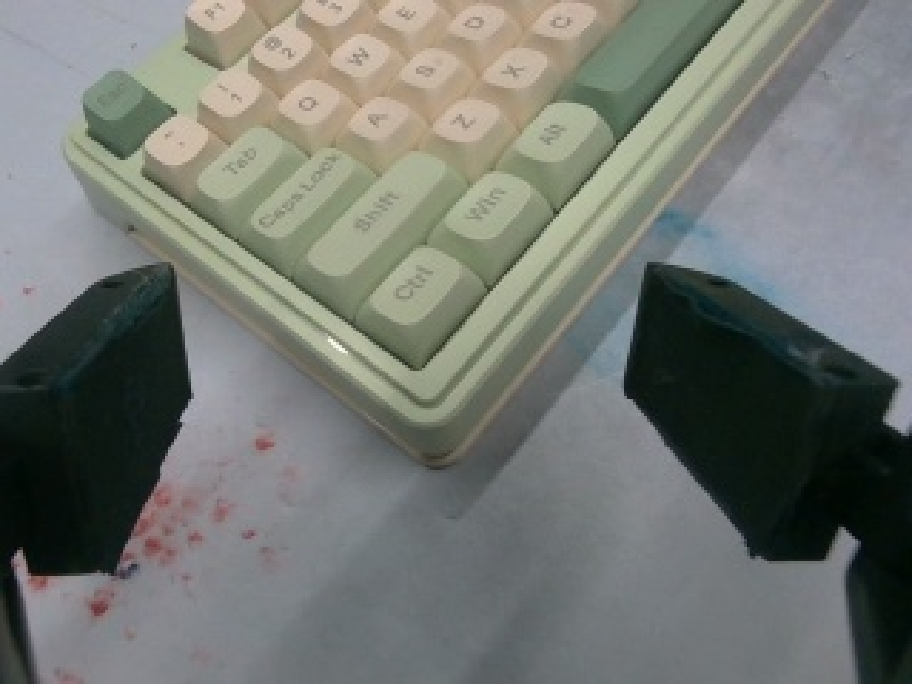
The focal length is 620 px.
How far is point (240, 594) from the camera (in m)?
0.131
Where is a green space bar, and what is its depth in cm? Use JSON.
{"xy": [634, 64], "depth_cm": 13.9}
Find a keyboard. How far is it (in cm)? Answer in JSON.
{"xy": [394, 163], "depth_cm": 13.9}
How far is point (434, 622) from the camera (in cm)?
12.0
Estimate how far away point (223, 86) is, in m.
0.158
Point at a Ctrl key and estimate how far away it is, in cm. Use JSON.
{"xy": [423, 300], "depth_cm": 12.1}
